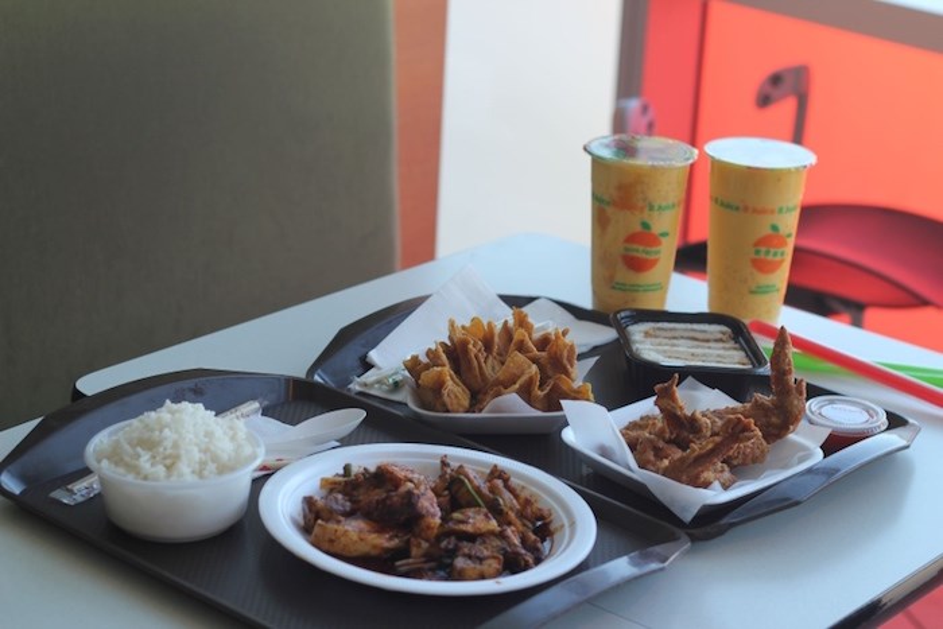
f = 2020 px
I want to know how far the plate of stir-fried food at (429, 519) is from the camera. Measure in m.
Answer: 1.31 m
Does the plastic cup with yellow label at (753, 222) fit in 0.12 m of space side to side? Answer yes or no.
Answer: yes
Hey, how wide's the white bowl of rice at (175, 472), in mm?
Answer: 110 mm
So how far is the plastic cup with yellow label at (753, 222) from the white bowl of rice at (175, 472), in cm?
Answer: 66 cm
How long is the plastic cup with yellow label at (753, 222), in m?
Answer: 0.16 m
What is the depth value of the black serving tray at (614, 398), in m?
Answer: 1.65 m
